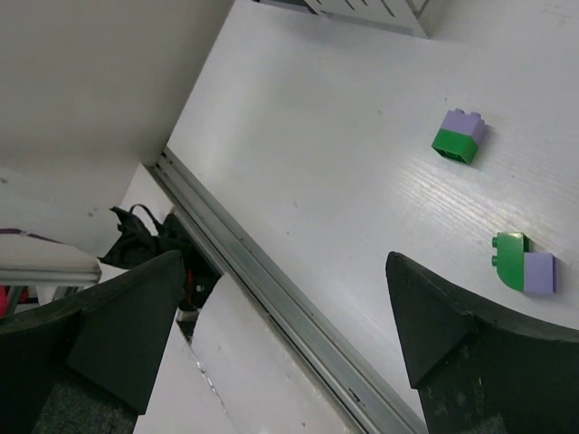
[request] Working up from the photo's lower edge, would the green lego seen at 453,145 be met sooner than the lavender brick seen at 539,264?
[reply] No.
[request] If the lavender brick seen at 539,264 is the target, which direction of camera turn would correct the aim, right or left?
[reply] Right.
